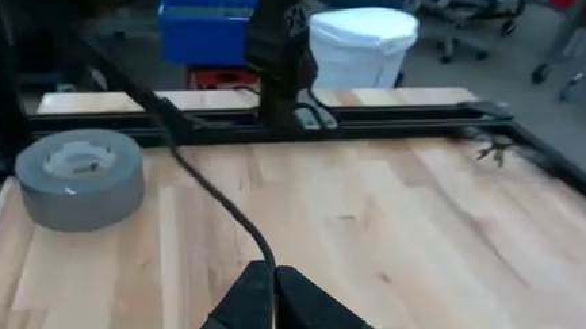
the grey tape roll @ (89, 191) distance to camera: 17.2 inches
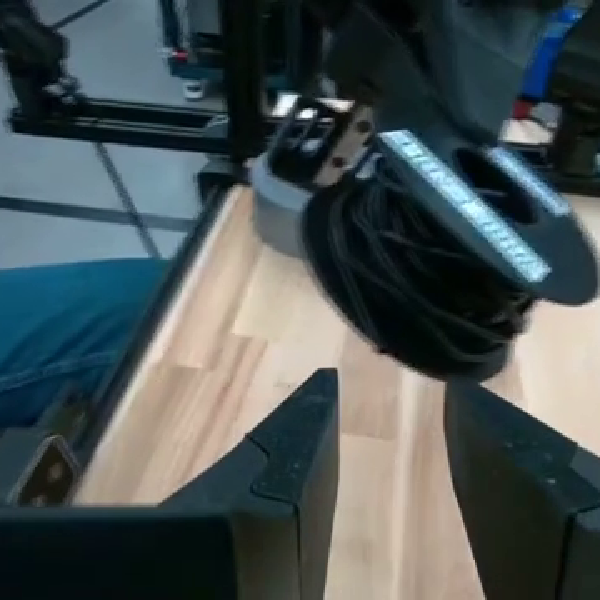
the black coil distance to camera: 4.4 inches
